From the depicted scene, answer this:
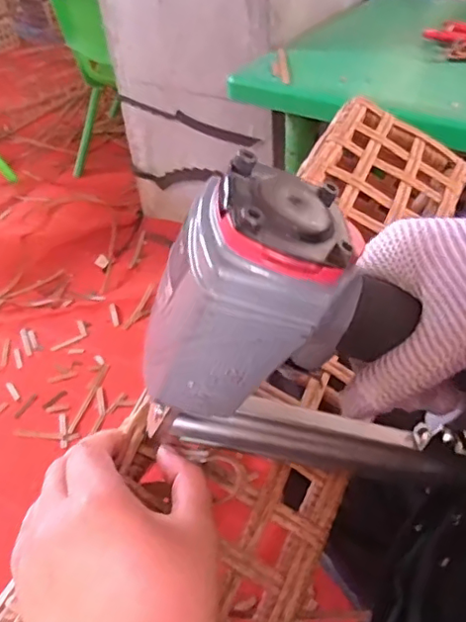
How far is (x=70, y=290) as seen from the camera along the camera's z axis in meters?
1.504

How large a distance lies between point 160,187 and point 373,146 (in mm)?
1076

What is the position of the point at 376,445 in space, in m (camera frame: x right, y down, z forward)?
(0.083, 0.079, 0.325)

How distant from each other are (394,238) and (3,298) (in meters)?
1.411

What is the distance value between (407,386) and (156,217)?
4.748 feet

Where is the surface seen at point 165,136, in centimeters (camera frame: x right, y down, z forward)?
(-16.4, -41.8, 142.0)

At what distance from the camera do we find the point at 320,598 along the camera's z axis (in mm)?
845

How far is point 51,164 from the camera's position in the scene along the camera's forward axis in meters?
2.024

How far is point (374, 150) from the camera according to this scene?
20.68 inches

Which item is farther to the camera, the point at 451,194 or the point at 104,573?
the point at 451,194

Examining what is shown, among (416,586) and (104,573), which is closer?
(104,573)

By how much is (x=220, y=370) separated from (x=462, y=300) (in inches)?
3.98

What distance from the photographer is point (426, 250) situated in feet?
0.792

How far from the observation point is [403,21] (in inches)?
44.78

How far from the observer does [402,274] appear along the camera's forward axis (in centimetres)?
24.8

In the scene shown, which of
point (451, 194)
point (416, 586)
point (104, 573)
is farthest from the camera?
point (451, 194)

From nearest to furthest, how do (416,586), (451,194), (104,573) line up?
(104,573)
(416,586)
(451,194)

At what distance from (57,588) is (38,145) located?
84.57 inches

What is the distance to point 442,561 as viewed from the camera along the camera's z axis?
0.332 meters

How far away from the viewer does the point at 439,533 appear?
35.9 centimetres

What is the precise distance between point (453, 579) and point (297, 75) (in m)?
0.861

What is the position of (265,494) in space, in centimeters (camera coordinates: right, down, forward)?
(1.9, 10.8, 32.6)
